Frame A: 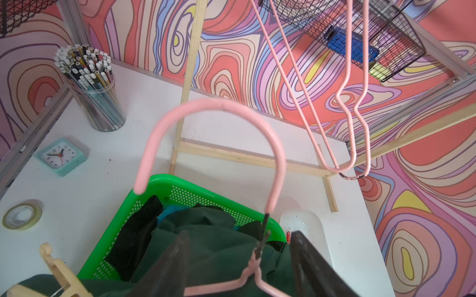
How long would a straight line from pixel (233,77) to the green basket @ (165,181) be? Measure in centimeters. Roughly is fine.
44
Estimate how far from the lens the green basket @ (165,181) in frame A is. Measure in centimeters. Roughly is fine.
37
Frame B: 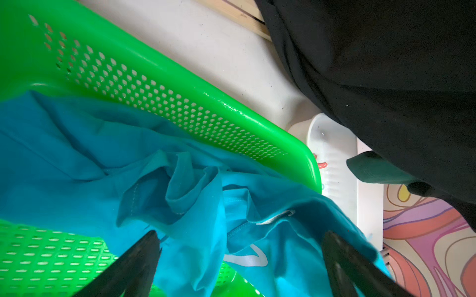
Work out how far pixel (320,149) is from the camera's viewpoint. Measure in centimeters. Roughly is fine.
38
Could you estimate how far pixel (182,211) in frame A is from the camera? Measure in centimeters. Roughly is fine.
36
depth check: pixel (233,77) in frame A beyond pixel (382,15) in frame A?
yes
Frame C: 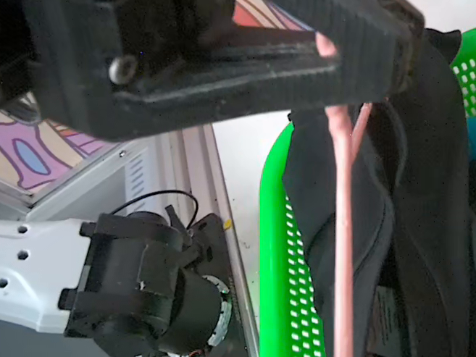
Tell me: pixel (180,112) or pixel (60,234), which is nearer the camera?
pixel (180,112)
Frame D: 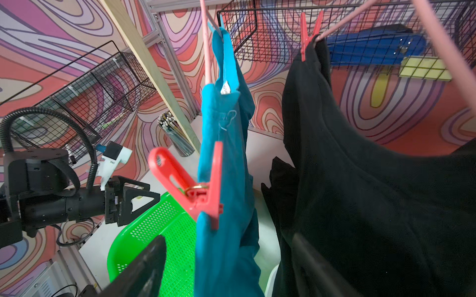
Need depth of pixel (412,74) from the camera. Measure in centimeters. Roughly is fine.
23
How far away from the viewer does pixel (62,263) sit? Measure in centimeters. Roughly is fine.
56
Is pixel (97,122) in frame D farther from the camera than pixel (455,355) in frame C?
yes
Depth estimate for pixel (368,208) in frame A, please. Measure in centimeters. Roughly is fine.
78
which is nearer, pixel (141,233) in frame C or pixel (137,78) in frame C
pixel (137,78) in frame C
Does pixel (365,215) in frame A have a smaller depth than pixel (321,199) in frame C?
no
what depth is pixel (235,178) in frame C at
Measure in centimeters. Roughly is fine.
58
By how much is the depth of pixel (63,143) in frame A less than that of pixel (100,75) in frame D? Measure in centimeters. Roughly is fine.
16
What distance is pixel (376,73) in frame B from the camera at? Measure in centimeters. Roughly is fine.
20
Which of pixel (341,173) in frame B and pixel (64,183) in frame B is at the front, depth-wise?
pixel (64,183) in frame B
